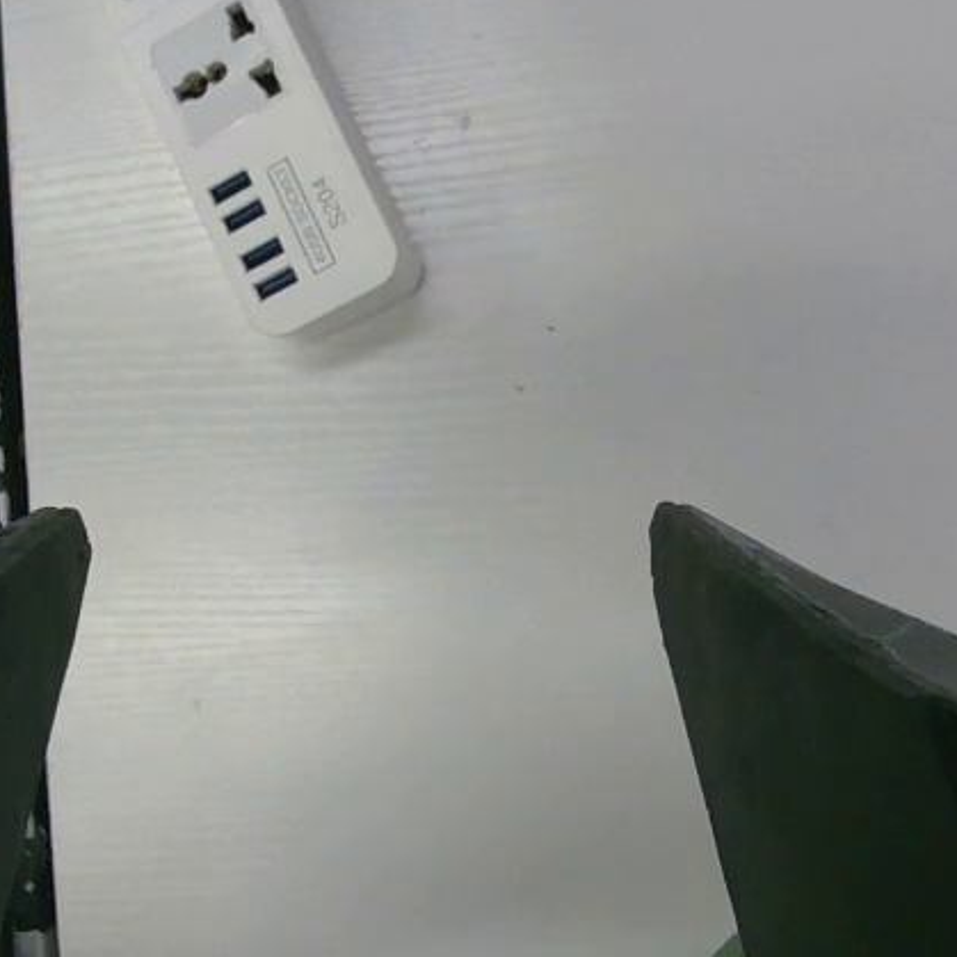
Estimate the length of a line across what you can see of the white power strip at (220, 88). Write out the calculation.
Actual span ≈ 5.0 cm
Edges: (158, 118), (315, 43)
Span in pixels = √((315 - 158)² + (118 - 43)²) = 174 px
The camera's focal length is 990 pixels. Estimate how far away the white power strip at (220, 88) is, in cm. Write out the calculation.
Depth = focal length · actual span / span in pixels = 990 · 5.0 / 174 = 28.4 cm
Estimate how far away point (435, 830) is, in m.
0.304
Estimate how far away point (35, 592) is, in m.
0.127
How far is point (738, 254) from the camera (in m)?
0.296
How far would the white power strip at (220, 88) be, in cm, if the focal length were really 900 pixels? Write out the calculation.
Depth = focal length · actual span / span in pixels = 900 · 5.0 / 174 = 25.9 cm
